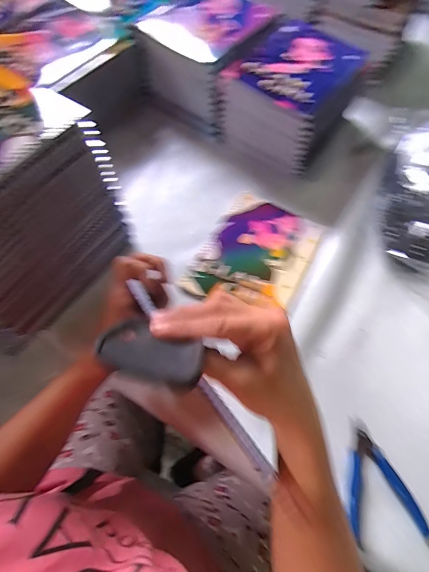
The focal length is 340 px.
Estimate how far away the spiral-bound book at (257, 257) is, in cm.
50.0
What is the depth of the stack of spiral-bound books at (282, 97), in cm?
57.0
